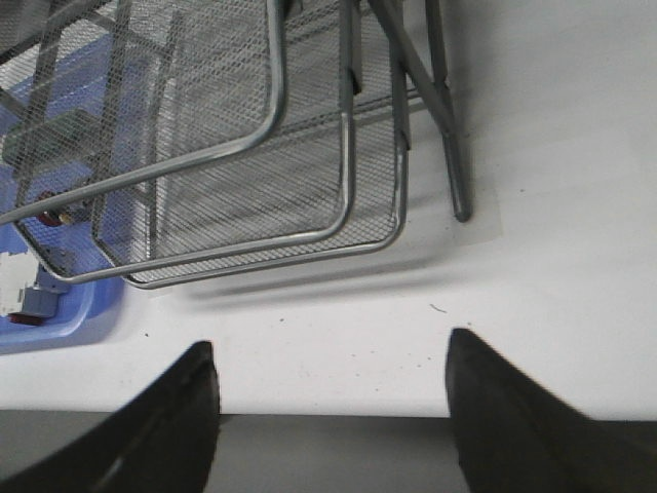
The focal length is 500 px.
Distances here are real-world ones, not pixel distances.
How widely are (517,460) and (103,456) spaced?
0.195 feet

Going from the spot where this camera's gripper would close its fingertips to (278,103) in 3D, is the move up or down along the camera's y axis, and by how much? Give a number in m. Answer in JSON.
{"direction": "up", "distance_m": 0.083}

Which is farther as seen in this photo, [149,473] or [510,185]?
[510,185]

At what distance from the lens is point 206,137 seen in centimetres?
22.3

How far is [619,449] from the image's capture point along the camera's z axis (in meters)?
0.067

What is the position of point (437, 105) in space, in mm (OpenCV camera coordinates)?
(68, -78, 305)

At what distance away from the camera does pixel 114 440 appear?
0.242 ft

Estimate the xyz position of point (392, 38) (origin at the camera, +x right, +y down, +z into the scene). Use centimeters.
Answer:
(3.5, -10.2, 26.5)

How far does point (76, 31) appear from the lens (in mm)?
357

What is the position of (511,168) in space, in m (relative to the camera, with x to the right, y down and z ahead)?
(0.114, -0.040, 0.311)

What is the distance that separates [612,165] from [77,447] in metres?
0.294

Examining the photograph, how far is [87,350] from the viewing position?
478 millimetres

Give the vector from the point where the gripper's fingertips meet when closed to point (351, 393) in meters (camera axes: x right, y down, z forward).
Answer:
(0.014, 0.070, 0.209)

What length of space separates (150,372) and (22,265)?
19.8cm

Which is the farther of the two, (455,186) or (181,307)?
(181,307)

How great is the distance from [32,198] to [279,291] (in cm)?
17.2

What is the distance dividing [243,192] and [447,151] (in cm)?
17.3

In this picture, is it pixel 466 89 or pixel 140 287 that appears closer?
pixel 466 89

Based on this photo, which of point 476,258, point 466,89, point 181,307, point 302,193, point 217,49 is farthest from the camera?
point 181,307

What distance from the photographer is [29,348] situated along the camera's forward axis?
1.720ft

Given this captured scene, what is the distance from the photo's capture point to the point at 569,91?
30.7cm

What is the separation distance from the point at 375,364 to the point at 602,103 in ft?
0.675

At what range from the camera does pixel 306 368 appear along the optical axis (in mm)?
348

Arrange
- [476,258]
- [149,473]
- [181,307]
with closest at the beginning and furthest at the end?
[149,473] < [476,258] < [181,307]

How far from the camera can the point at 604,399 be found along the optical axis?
255 mm

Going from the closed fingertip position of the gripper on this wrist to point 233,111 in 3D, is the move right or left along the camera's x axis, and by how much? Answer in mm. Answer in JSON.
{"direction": "left", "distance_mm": 42}

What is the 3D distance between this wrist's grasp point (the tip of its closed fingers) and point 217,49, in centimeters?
18.7
